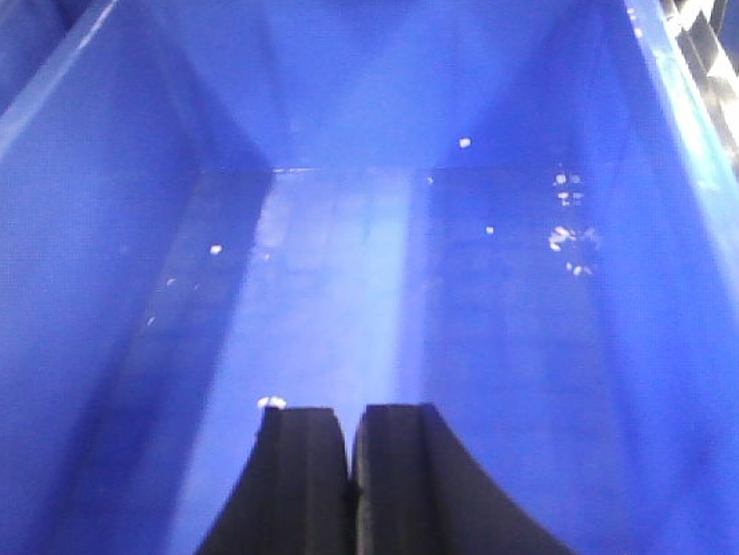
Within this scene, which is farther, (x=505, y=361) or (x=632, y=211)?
(x=505, y=361)

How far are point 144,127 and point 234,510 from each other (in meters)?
0.442

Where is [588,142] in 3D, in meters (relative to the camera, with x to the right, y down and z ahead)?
(0.154, -0.095, 0.473)

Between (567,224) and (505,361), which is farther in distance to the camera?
(567,224)

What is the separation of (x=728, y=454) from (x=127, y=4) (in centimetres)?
44.6

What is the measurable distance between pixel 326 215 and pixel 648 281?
0.262 meters

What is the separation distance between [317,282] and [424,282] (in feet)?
0.254

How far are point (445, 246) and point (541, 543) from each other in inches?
16.67

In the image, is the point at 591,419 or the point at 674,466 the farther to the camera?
the point at 591,419

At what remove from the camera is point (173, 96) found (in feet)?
1.715

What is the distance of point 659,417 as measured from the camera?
31.7 centimetres

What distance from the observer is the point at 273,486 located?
0.295 feet

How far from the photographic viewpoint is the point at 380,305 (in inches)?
18.22

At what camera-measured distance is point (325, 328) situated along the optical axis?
45.3 centimetres

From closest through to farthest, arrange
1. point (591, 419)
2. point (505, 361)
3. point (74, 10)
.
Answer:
point (591, 419)
point (505, 361)
point (74, 10)

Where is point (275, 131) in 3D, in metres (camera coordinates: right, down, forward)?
(-0.077, -0.120, 0.544)

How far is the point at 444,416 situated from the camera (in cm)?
40.1

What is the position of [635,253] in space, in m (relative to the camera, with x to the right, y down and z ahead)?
(0.143, -0.013, 0.363)

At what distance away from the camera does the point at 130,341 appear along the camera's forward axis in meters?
0.456

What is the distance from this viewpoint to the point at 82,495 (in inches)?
15.18

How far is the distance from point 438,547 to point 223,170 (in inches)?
20.79

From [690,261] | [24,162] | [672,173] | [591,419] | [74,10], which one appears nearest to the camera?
[690,261]

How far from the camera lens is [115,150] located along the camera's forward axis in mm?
442
